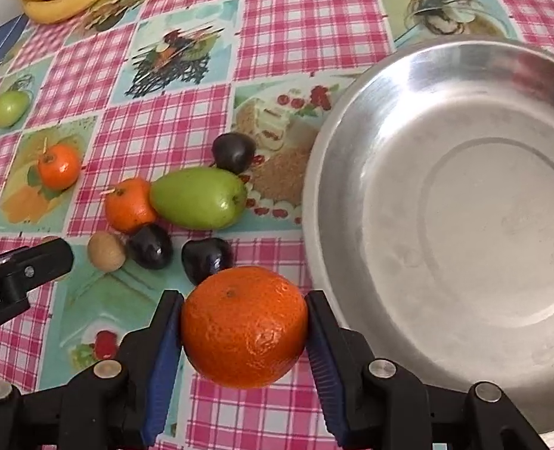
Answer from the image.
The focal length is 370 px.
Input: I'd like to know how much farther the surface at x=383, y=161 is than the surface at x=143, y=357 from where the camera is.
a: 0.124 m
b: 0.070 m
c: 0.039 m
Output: a
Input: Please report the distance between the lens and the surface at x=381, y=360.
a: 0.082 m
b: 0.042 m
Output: a
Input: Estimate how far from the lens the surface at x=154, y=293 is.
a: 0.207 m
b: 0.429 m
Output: a
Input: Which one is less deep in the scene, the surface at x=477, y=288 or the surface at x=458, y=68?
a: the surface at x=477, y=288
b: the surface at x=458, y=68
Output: a
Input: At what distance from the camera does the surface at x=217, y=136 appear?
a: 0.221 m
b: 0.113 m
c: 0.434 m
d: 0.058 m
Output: a
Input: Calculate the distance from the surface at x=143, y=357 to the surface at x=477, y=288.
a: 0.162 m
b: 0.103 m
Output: a
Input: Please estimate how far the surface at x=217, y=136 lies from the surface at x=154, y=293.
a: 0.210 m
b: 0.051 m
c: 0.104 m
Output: c
